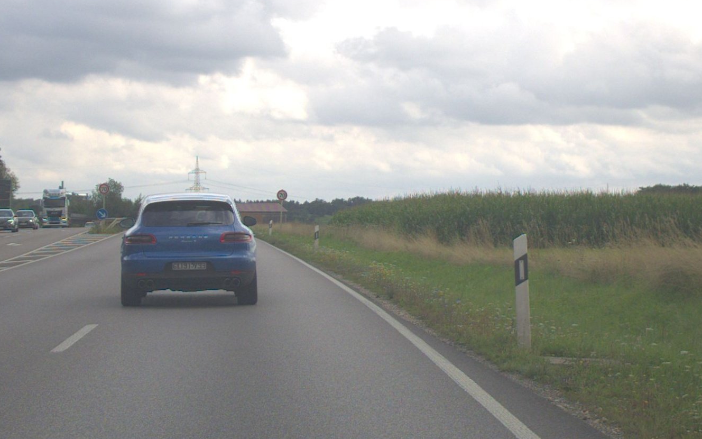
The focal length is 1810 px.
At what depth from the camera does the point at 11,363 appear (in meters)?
16.2

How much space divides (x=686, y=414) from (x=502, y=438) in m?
2.21

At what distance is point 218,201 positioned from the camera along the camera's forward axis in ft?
80.3

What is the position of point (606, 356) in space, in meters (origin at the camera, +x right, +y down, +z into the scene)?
(2.30, 1.23, 16.43)

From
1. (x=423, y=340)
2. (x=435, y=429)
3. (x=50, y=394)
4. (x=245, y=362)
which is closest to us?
(x=435, y=429)

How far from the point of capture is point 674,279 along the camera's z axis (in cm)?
2383

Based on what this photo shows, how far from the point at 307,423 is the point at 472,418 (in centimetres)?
112

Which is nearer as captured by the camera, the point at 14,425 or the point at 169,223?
the point at 14,425

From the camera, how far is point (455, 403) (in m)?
12.7

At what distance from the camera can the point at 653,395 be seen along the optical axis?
13.6 metres

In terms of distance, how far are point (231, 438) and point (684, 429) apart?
276cm

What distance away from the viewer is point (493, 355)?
16789 millimetres

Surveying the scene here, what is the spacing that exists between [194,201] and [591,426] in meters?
13.9

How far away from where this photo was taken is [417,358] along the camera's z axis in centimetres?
1622

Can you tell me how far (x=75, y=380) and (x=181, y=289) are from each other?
33.1 feet

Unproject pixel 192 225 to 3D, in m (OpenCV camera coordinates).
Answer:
(-2.12, 0.08, 24.14)

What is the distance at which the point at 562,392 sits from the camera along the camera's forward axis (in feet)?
44.3

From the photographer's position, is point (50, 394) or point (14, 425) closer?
point (14, 425)

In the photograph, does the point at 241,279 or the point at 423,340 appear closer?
the point at 423,340

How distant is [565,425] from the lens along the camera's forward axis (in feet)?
37.3

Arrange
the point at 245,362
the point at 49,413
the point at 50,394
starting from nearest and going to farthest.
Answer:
the point at 49,413 → the point at 50,394 → the point at 245,362

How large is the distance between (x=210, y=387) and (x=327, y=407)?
1723 mm

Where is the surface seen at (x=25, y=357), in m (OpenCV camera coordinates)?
(-3.04, 1.28, 16.85)
